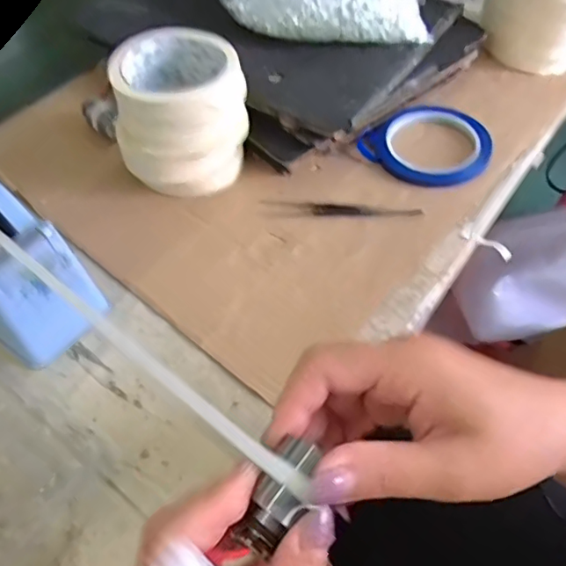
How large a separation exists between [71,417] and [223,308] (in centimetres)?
12.7

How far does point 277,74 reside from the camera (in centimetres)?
49.6

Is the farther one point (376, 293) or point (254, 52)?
point (254, 52)

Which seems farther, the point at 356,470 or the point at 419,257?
the point at 419,257

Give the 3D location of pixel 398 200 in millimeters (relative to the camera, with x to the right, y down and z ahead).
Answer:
(97, -69, 456)

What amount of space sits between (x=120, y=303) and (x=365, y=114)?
259 millimetres

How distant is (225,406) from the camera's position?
366 mm

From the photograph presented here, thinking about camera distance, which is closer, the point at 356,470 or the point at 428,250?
the point at 356,470

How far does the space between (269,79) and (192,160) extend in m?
0.118

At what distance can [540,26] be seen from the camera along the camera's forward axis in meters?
0.512

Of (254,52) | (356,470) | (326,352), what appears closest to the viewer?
(356,470)

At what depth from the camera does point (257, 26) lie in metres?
0.518

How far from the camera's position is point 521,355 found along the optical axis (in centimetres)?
96.5

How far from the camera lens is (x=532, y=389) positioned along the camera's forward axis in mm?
229

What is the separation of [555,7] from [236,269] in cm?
38.0

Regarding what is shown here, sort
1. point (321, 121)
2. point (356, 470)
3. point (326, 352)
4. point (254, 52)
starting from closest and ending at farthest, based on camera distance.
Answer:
point (356, 470), point (326, 352), point (321, 121), point (254, 52)

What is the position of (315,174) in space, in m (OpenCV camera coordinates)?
(0.029, -0.097, 0.486)

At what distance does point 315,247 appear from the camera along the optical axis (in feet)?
1.433

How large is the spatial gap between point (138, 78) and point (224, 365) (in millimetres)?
246

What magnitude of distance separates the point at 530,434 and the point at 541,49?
0.452 m

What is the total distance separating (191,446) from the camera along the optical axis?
1.146ft

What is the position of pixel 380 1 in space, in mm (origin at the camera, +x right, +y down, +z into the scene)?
(86, -250, 484)

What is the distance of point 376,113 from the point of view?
483 millimetres
